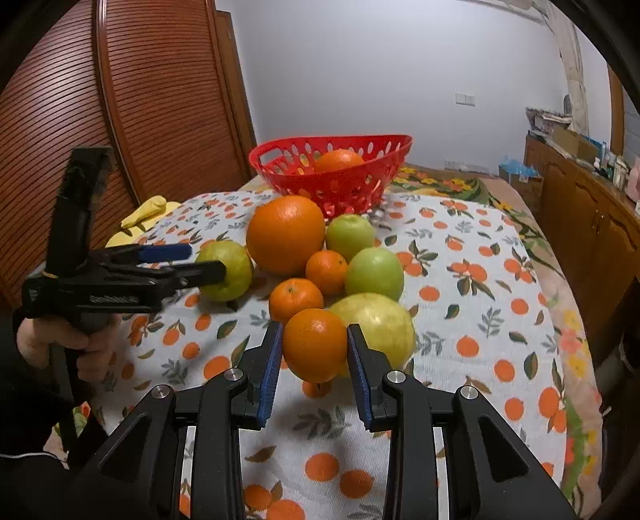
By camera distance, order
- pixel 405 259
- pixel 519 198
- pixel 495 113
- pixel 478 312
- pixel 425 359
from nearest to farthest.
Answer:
pixel 425 359 → pixel 478 312 → pixel 405 259 → pixel 519 198 → pixel 495 113

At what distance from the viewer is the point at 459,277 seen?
223 millimetres

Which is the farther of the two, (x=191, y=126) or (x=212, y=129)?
(x=212, y=129)

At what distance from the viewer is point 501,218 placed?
0.296 m

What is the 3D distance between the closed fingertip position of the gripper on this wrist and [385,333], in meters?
0.040

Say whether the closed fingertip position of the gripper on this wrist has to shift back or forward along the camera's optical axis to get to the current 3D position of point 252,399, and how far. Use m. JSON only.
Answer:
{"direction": "back", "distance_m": 0.059}

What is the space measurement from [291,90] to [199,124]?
128.1 cm

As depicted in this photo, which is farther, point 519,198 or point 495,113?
point 495,113

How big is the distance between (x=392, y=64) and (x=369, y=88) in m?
0.309

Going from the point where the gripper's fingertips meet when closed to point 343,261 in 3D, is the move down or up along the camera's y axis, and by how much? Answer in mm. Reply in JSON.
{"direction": "up", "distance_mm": 40}

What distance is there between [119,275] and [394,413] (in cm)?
16.3

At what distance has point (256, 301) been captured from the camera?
0.796ft

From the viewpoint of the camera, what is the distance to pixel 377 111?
1.739 m

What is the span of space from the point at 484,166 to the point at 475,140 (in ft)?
0.816

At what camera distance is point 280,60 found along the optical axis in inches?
64.65

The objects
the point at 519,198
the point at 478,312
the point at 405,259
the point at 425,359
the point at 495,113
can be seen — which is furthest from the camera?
the point at 495,113

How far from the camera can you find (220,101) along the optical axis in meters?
1.075

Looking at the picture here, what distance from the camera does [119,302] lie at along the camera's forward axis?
11.3 cm

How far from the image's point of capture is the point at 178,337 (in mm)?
215

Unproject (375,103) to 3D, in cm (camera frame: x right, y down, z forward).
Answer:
(51.2, -135.6, 170.2)

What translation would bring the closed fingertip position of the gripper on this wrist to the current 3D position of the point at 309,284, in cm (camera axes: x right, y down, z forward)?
(-0.5, -2.1, 7.5)

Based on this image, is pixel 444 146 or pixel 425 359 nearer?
pixel 425 359

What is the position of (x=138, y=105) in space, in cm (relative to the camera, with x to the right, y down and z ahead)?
(-71.3, -64.8, 64.6)

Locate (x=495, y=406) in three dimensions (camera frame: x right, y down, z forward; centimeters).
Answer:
(13.1, 10.2, 11.9)

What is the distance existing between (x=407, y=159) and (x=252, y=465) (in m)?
2.276

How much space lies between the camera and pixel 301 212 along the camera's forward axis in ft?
0.752

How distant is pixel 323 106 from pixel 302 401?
2.282 m
